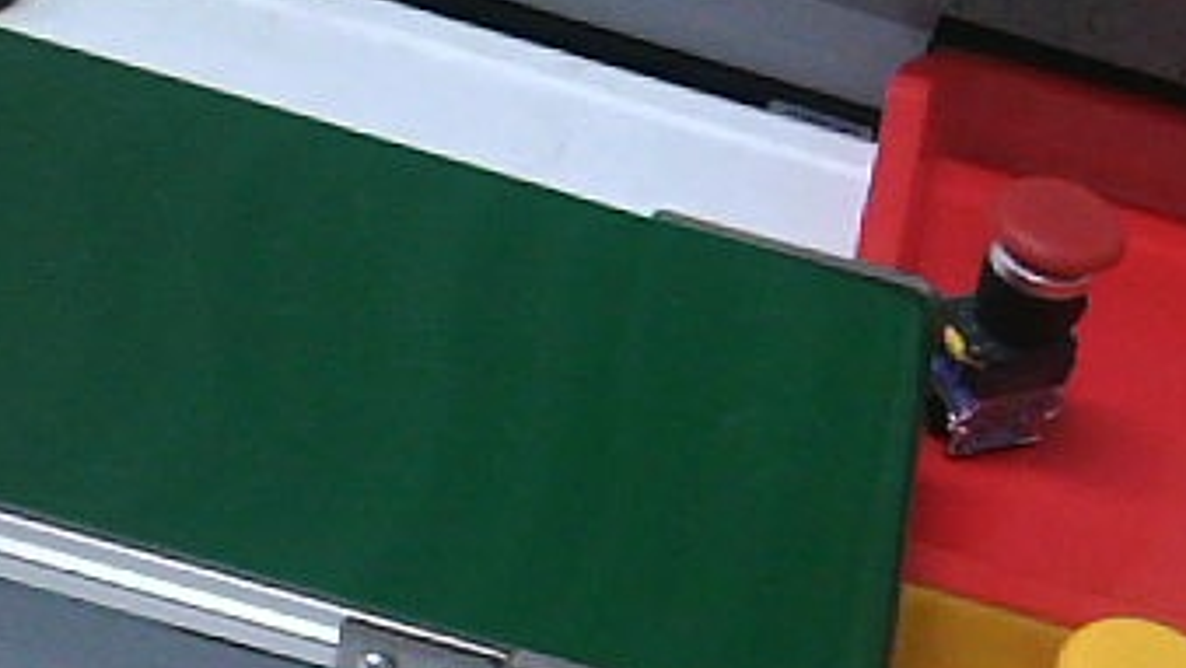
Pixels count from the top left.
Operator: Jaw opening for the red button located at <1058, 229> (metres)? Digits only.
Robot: 0.034
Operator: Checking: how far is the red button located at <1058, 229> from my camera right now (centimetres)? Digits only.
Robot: 46.0
